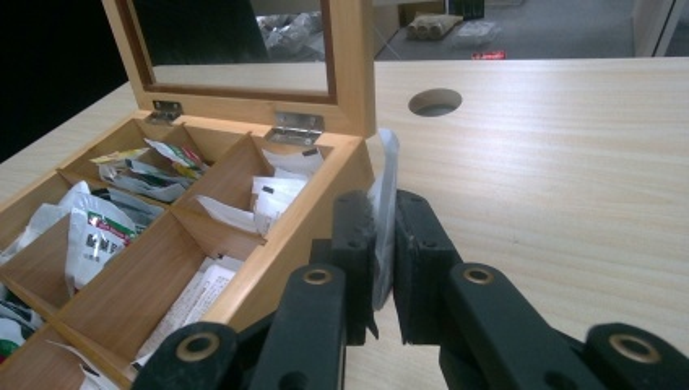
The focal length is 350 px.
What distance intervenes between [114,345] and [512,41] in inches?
74.12

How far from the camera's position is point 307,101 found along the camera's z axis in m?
0.21

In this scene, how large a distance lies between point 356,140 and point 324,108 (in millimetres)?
28

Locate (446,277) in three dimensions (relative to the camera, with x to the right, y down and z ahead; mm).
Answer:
(21, 17, 73)

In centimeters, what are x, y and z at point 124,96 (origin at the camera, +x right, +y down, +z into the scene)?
(-34.9, -15.6, 55.7)

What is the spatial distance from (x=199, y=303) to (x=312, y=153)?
0.328 feet

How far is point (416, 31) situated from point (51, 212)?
6.303 feet

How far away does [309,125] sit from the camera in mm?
213

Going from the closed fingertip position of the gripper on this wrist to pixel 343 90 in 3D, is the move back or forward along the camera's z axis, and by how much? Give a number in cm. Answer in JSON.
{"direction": "forward", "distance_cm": 7.9}

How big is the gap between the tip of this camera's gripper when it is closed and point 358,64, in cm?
10.0

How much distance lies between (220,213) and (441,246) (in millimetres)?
138

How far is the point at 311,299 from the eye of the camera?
0.06 metres

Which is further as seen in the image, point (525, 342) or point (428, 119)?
point (428, 119)

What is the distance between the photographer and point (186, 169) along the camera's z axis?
222 millimetres

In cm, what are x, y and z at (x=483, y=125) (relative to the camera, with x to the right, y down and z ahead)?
(11.7, -5.8, 29.7)

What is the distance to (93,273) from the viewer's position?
20.4cm

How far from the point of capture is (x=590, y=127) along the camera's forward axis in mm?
266

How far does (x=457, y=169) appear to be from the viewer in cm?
26.8

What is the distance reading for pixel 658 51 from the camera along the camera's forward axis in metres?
1.18

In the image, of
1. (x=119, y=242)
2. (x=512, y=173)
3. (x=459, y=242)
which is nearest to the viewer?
(x=119, y=242)

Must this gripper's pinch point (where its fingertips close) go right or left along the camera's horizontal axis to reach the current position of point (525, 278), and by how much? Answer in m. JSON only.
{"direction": "right", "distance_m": 0.092}

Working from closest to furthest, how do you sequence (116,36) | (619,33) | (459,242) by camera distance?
(459,242), (116,36), (619,33)

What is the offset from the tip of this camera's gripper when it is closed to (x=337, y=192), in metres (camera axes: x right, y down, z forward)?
(-0.012, -0.008, 0.070)

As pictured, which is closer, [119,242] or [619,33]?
[119,242]

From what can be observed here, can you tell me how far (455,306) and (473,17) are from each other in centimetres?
218.7

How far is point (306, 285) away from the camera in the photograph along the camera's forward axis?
0.220ft

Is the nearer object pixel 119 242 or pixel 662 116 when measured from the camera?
pixel 119 242
